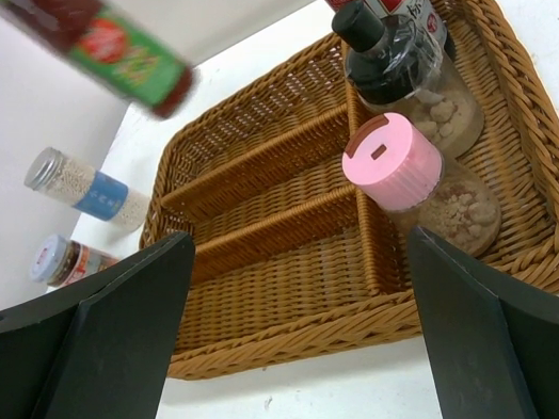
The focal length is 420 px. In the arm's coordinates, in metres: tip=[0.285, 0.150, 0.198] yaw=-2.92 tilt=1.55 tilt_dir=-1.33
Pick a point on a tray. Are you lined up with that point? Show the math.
Tray: pixel (334, 292)
Spot straight below the gripper: (474, 351)
Offset right in the picture ≈ -0.098 m
Offset up in the picture ≈ 0.064 m
Picture right, in the arm's axes = (cos(yaw), sin(yaw)) = (cos(-2.92), sin(-2.92)) = (-0.976, -0.220)
Picture up, in the arm's axes = (-sin(yaw), cos(yaw)) = (0.220, -0.976)
Move = offset right * picture right + offset up * picture up = -0.098 * (-0.976, -0.220) + 0.064 * (0.220, -0.976) = (0.110, -0.041) m
Target = tip + move = (0.285, 0.150) + (0.110, -0.041) = (0.395, 0.109) m
Distance to move = sqrt(0.110^2 + (-0.041)^2) = 0.117 m
Lined up (within 0.02 m)? 0.117 >= 0.02, so no
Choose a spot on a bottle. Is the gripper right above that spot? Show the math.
Bottle: pixel (421, 188)
Spot straight below the gripper: (474, 351)
Offset right in the picture ≈ 0.020 m (measured parallel to the ground, though from here the point appears left of the landing spot)
Offset up in the picture ≈ 0.061 m
Picture right, in the arm's axes = (cos(yaw), sin(yaw)) = (cos(-2.92), sin(-2.92)) = (-0.976, -0.220)
Picture up, in the arm's axes = (-sin(yaw), cos(yaw)) = (0.220, -0.976)
Move = offset right * picture right + offset up * picture up = 0.020 * (-0.976, -0.220) + 0.061 * (0.220, -0.976) = (-0.006, -0.064) m
Target = tip + move = (0.285, 0.150) + (-0.006, -0.064) = (0.279, 0.086) m
Distance to move = sqrt((-0.006)^2 + (-0.064)^2) = 0.064 m
Lined up (within 0.02 m)? 0.064 >= 0.02, so no
